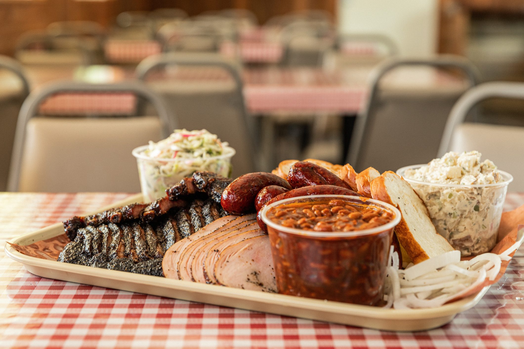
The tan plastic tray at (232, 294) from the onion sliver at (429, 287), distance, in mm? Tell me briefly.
About 170mm.

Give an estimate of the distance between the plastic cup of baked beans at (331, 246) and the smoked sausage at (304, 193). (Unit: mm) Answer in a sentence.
My estimate is 93mm.

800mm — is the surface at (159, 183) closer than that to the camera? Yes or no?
No

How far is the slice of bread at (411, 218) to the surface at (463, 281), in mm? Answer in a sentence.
That's roughly 96mm.

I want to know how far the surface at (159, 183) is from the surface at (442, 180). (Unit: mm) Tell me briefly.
About 340mm, straight-line.

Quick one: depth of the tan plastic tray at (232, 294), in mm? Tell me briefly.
Looks like 754mm.

